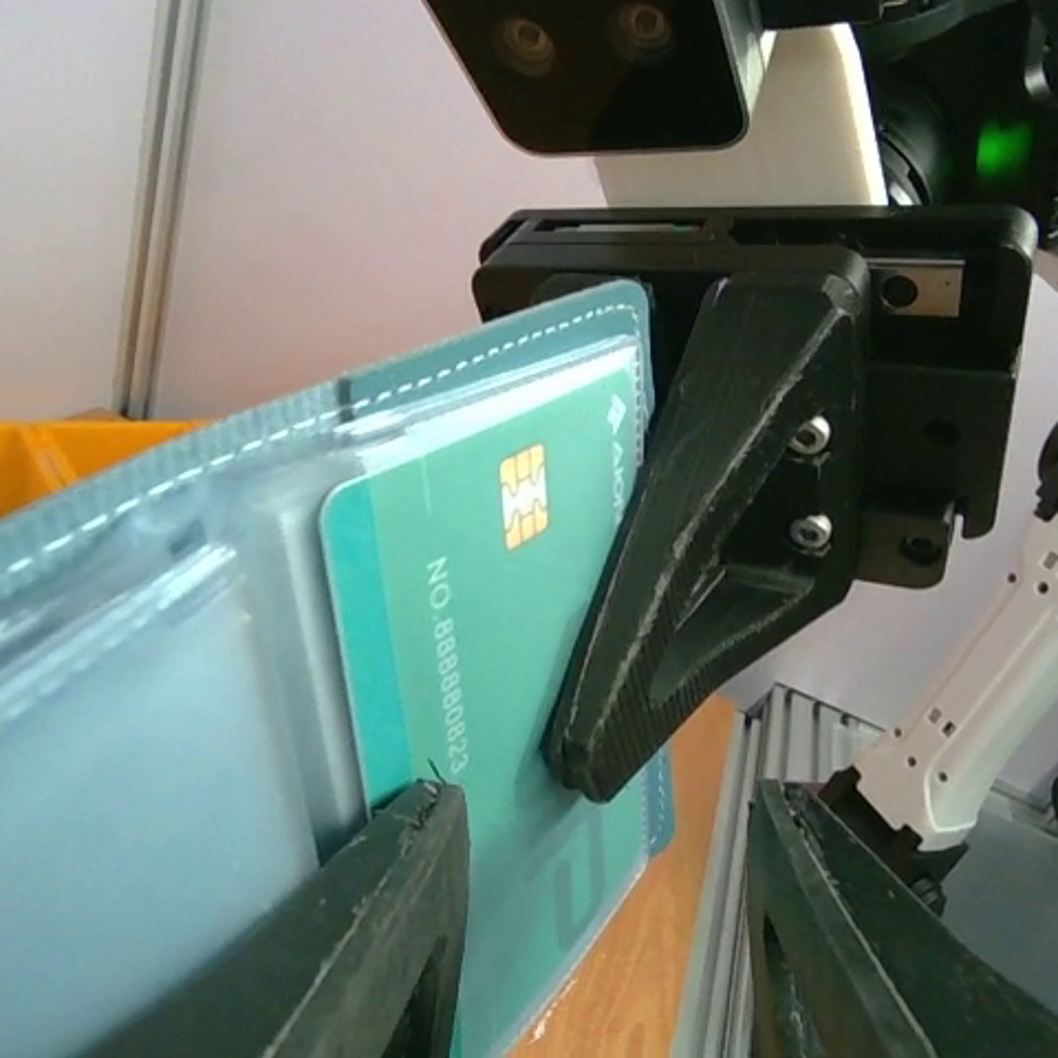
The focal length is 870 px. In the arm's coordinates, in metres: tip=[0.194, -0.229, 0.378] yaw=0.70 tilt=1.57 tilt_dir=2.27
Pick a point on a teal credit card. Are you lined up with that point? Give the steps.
Teal credit card: at (466, 549)
Where the gripper would land, going straight down: (516, 1015)
Gap right in the image ≈ -0.024 m
Gap up in the image ≈ 0.012 m
Image right, in the arm's axes = (cos(yaw), sin(yaw)) = (cos(0.70), sin(0.70)) = (0.765, 0.644)
Image up, in the arm's axes = (-sin(yaw), cos(yaw)) = (-0.644, 0.765)
Move = gap right × image right + gap up × image up = -0.024 × (0.765, 0.644) + 0.012 × (-0.644, 0.765) = (-0.026, -0.006) m
Goal = tip + move = (0.194, -0.229) + (-0.026, -0.006) = (0.168, -0.235) m
Length of the move = √((-0.026)² + (-0.006)²) = 0.027 m
Lined up (within 0.02 m)? 0.027 ≥ 0.02, so no
